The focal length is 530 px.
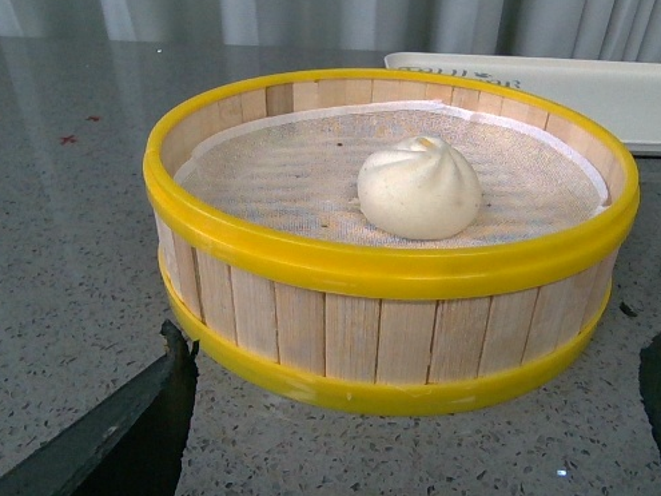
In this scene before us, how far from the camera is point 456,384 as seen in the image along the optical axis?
0.600 ft

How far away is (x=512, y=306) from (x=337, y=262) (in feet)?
0.196

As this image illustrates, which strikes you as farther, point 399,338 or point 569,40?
point 569,40

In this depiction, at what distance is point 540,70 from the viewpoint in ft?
2.117

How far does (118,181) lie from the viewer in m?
0.352

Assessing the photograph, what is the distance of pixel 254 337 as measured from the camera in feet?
0.628

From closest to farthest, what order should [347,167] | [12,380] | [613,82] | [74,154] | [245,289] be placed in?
1. [245,289]
2. [12,380]
3. [347,167]
4. [74,154]
5. [613,82]

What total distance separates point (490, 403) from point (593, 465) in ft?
0.128

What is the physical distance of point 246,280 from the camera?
0.586ft

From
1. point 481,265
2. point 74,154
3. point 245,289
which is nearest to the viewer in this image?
point 481,265

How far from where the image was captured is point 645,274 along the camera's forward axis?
0.885 ft

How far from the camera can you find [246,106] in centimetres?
31.6

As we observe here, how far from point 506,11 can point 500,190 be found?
51.3 cm

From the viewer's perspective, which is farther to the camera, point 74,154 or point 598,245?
point 74,154

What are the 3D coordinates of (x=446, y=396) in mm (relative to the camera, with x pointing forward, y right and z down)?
(185, 41, 52)

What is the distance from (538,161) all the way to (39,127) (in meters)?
0.374

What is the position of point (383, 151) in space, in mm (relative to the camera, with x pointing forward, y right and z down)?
(247, 25, -45)

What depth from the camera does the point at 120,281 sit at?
25.9 centimetres

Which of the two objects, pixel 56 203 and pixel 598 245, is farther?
pixel 56 203

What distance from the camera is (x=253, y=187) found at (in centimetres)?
28.1

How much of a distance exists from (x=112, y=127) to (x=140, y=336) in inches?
10.35

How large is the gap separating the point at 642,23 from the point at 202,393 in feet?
2.393

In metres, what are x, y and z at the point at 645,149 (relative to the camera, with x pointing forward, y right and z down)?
(0.403, 0.249, -0.078)
